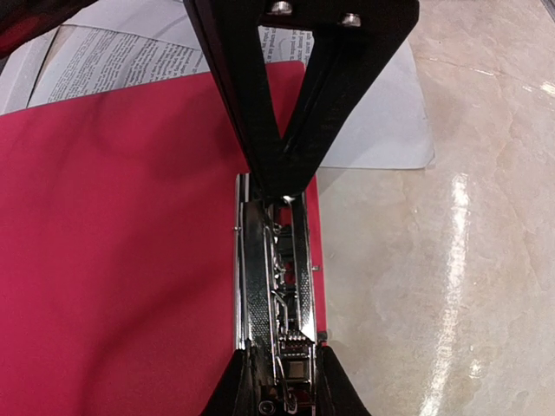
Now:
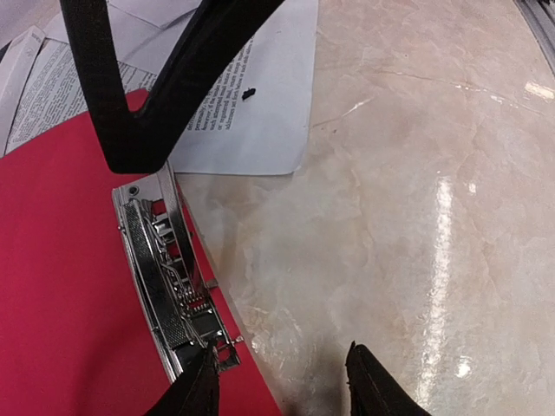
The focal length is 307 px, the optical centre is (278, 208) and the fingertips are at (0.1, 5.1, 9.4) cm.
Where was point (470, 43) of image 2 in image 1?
[500, 34]
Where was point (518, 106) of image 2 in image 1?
[549, 97]
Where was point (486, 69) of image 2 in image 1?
[516, 60]
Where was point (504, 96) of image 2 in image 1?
[535, 87]
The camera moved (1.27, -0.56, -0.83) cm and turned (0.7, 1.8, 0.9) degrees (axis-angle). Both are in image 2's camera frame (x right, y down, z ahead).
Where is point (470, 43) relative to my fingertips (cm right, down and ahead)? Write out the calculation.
Match in image 1: (500, 34)
Lens distortion: too large to triangulate
Depth by eye ≈ 16.2 cm
Right of the camera ≈ 13.3 cm
Down from the camera ≈ -11.4 cm
From the fingertips = (right, down, depth) - fingertips = (13.3, -11.4, 16.2) - (0.1, 5.1, 9.4) = (13.2, -16.5, 6.8) cm
If I closed now, would that point be between the fingertips? no
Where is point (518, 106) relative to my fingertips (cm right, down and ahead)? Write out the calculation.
Match in image 1: (549, 97)
Lens distortion: too large to triangulate
Depth by eye ≈ 13.9 cm
Right of the camera ≈ 14.6 cm
Down from the camera ≈ -6.2 cm
From the fingertips = (right, down, depth) - fingertips = (14.6, -6.2, 13.9) - (0.1, 5.1, 9.4) = (14.5, -11.3, 4.5) cm
If I closed now, would that point be between the fingertips? no
